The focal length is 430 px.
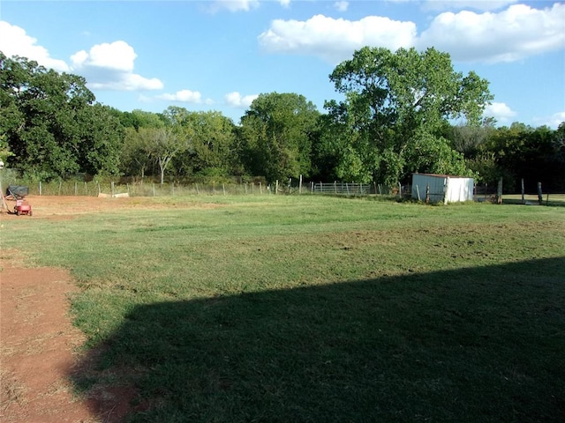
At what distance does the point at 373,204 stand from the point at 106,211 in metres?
16.4

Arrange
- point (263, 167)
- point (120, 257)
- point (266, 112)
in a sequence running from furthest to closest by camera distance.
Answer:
point (266, 112)
point (263, 167)
point (120, 257)

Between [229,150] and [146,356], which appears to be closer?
[146,356]

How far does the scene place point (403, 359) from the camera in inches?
160

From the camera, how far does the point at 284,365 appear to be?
396 cm

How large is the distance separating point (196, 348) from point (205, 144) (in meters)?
57.0

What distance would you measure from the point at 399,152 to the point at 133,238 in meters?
33.7

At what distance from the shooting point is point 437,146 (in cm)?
3853

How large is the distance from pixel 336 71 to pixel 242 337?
41361 millimetres

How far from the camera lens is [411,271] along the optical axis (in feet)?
25.7

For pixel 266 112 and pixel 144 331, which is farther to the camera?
pixel 266 112

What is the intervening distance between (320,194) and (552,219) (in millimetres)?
30331

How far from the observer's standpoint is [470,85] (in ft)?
129

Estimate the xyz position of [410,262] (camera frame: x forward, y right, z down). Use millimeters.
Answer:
(8688, 2582, 1027)

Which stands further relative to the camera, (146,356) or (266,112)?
(266,112)

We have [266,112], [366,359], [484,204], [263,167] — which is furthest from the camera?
[266,112]

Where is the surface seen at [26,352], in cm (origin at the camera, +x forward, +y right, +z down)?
(436, -260, 143)

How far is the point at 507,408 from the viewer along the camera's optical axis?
10.6 feet

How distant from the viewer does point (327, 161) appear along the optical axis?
60375 mm

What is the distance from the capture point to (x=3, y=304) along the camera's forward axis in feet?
19.3

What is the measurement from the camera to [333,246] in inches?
414

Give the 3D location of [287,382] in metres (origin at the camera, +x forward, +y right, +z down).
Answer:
(3.64, 0.04, 1.45)

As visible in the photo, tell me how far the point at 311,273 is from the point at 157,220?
11.5 meters
